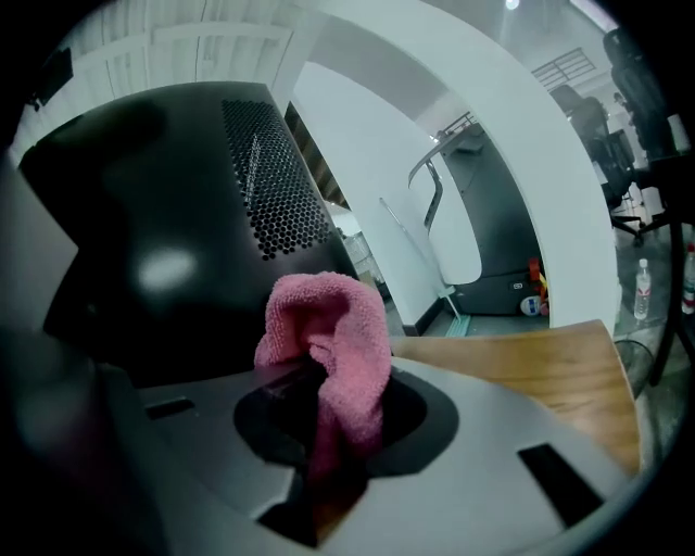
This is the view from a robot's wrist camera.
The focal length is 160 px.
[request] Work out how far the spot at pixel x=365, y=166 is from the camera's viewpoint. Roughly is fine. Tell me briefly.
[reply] The depth of the spot at pixel x=365, y=166 is 4ft.
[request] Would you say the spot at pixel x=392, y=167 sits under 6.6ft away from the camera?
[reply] yep
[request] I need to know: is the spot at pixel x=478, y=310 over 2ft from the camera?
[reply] yep
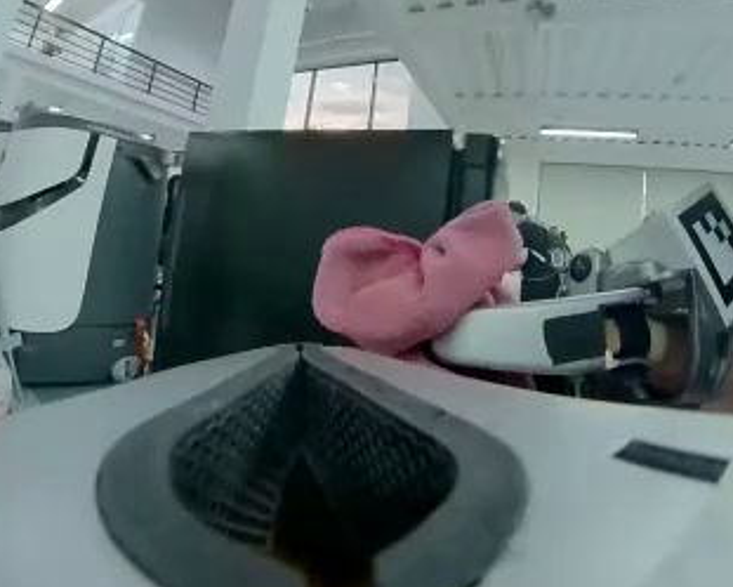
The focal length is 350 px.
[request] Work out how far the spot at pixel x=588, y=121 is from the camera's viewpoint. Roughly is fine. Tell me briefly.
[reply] The depth of the spot at pixel x=588, y=121 is 13ft.
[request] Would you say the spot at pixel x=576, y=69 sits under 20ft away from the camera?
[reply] yep
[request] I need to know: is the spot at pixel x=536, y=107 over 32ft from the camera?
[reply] nope
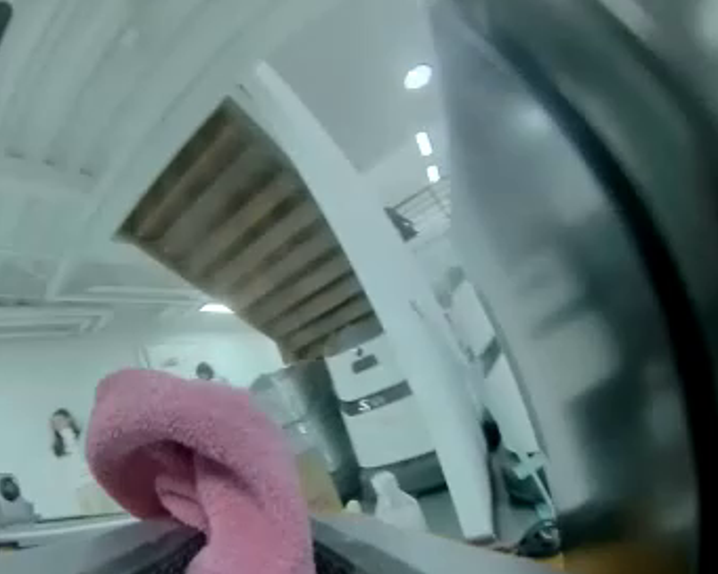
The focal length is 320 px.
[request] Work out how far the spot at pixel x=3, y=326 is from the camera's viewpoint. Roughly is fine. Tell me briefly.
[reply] The depth of the spot at pixel x=3, y=326 is 5ft.
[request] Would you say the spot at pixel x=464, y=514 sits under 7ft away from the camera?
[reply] yep
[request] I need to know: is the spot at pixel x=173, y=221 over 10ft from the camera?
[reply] nope
